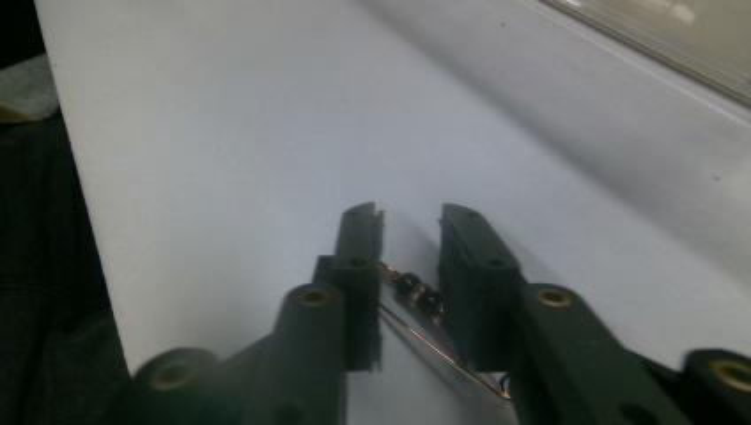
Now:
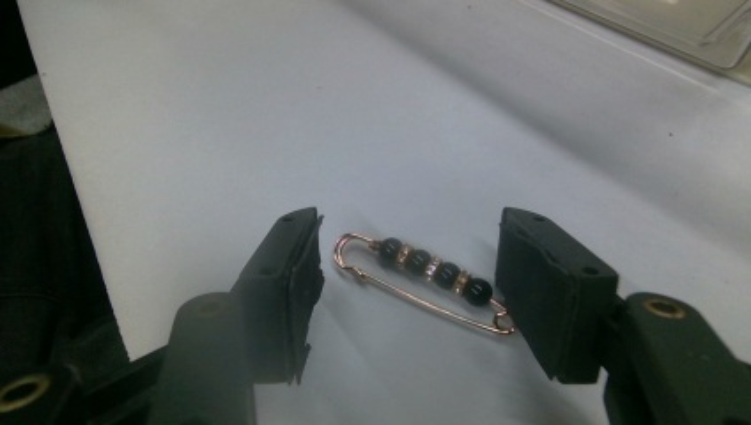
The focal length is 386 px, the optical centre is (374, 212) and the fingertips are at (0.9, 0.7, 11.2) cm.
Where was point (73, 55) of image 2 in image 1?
[86, 47]
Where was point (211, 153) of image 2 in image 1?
[222, 157]
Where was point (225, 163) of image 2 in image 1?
[236, 169]
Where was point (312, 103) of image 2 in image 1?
[327, 111]
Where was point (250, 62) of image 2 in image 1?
[266, 65]
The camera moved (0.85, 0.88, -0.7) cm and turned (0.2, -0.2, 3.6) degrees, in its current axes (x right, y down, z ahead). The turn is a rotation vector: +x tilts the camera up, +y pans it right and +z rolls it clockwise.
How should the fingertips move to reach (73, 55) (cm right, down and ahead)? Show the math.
Match in image 1: (86, 47)
Lens distortion: small
With the camera's turn undone = (86, 47) rotated by (-0.2, 0.2, -3.6) degrees = (79, 67)
Disparity in y = 67 - 55 = 12 px
Pixels from centre = 67 - 212 = -145 px
Depth = (focal length * move down - pixels from centre * move ahead) / disparity = (386 * 0.88 - (-145) * (-0.7)) / 12 = (339.68 - 101.5) / 12 = 238.18 / 12 = 19.8 cm
Right of the camera ~ -15.6 cm
Down from the camera ~ -8.1 cm
From the fingertips = (right, down, depth) - fingertips = (-15.6, -8.1, 19.8) - (0.9, 0.7, 11.2) = (-16.5, -8.8, 8.6) cm
Would closing now pinch that exact spot? no
